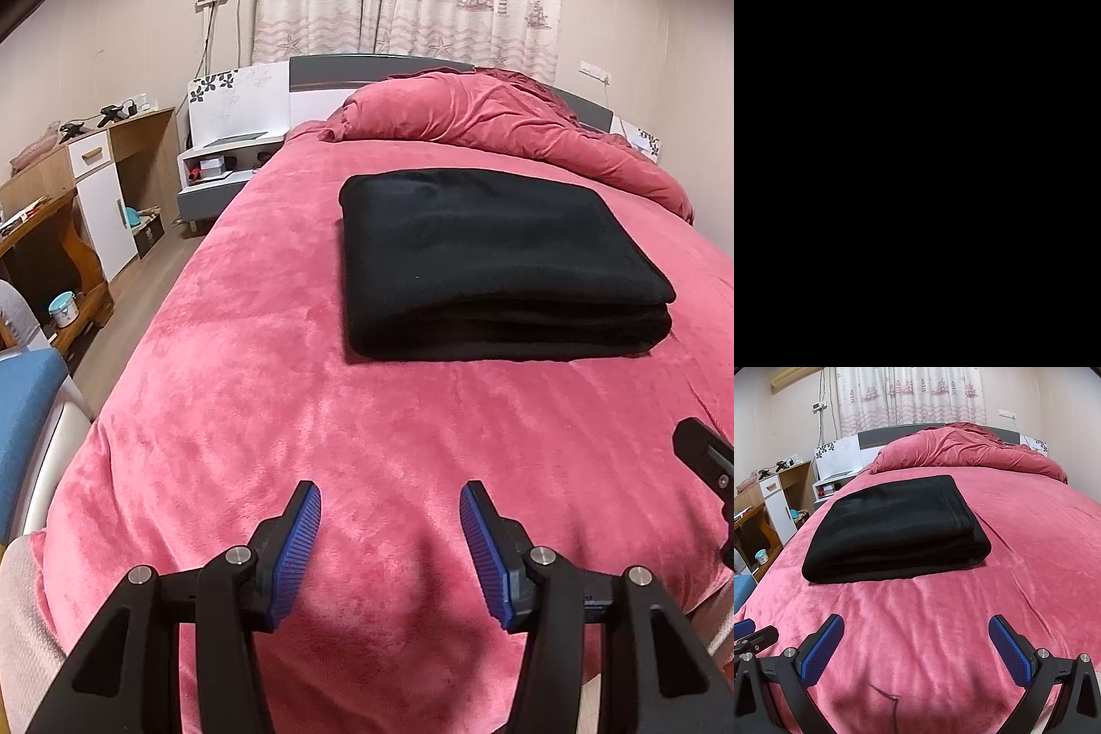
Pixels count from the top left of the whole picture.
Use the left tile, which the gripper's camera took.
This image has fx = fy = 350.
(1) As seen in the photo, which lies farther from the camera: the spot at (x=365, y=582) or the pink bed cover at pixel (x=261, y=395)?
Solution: pink bed cover at pixel (x=261, y=395)
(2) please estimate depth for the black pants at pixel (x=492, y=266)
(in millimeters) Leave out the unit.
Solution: 225
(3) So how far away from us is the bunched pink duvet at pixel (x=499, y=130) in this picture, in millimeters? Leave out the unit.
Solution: 922
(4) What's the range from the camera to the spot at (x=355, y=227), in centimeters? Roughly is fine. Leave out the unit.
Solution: 28
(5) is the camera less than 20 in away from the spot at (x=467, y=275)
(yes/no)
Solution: Yes.
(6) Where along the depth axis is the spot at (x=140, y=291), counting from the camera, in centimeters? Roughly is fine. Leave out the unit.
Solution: 123
